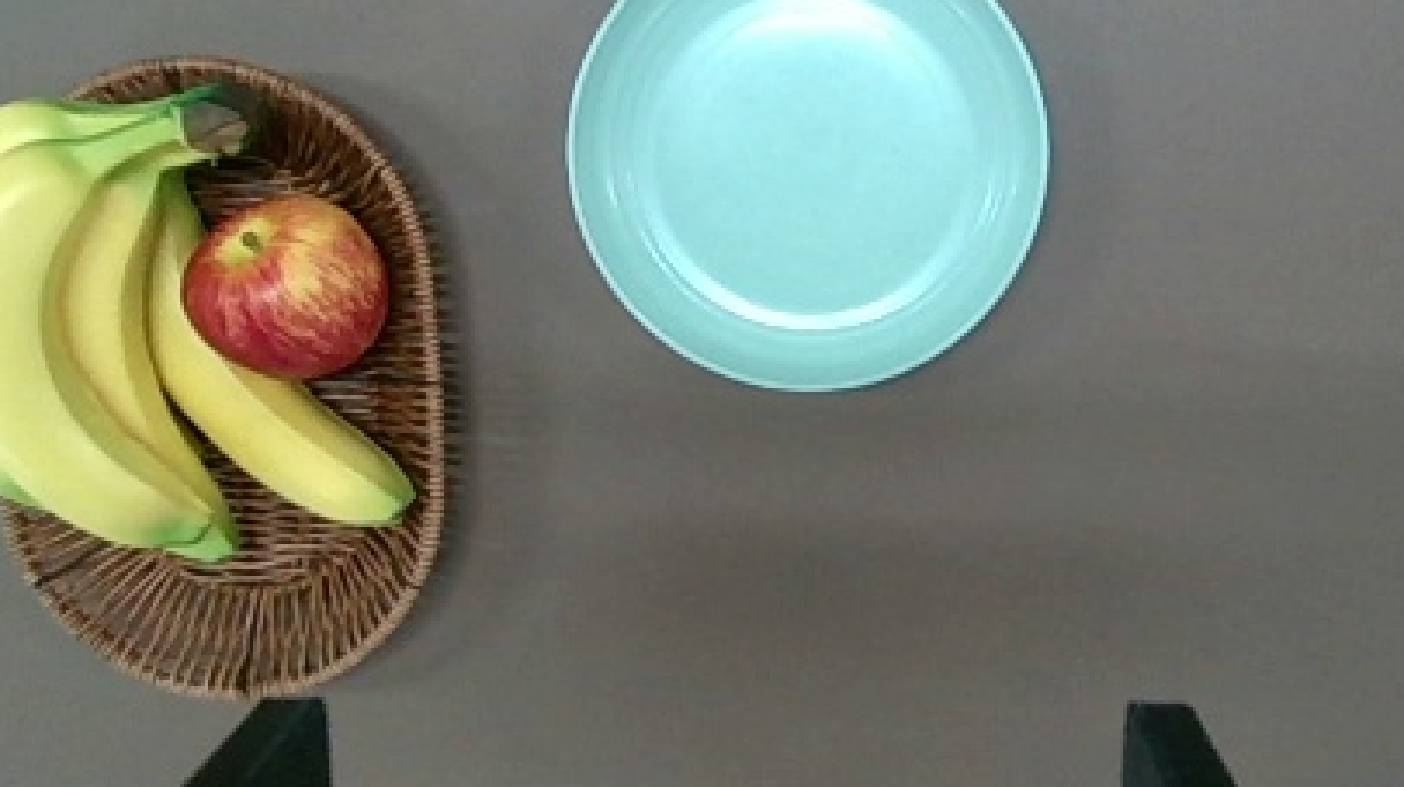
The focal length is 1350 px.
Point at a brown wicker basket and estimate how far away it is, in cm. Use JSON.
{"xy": [268, 622], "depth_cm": 59.8}
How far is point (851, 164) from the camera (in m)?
0.567
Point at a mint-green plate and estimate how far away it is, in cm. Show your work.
Pixel: (809, 136)
Edge pixels: (570, 150), (1048, 150)
Apparent span = 1048 − 570 = 478 px
True span ≈ 19.6 cm
Depth = focal length × true span / apparent span = 1350 × 19.6 / 478 = 55.4 cm
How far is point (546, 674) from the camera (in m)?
0.605
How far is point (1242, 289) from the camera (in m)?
0.566
